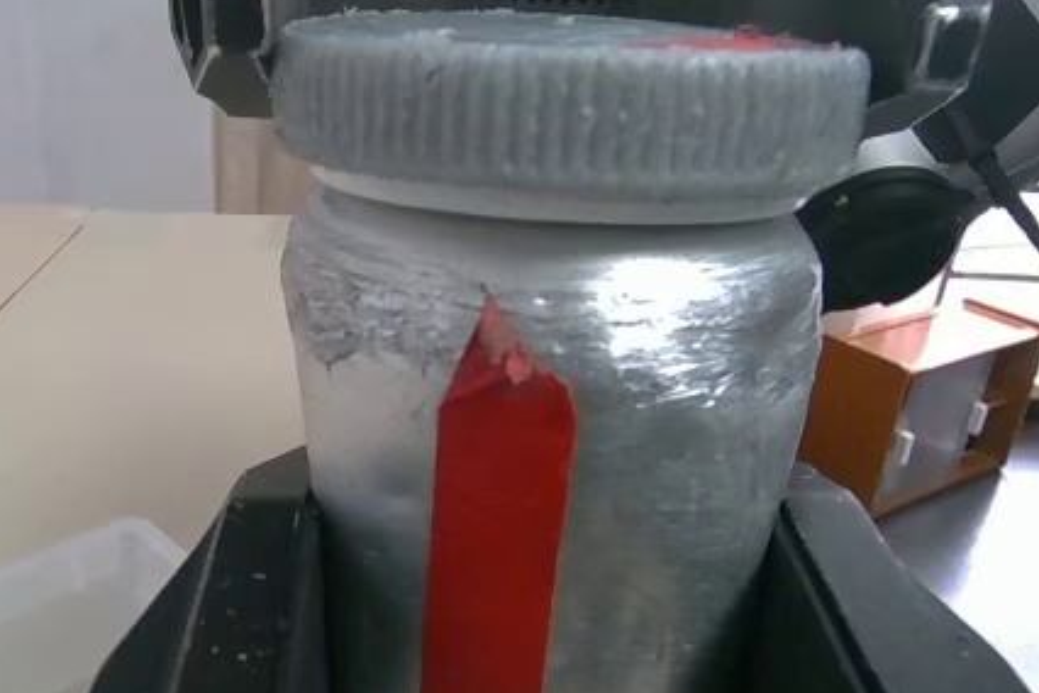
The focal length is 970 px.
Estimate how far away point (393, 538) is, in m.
0.07
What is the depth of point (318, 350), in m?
0.07
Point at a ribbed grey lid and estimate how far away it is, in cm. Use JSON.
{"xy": [598, 106], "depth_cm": 5.7}
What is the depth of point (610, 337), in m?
0.06
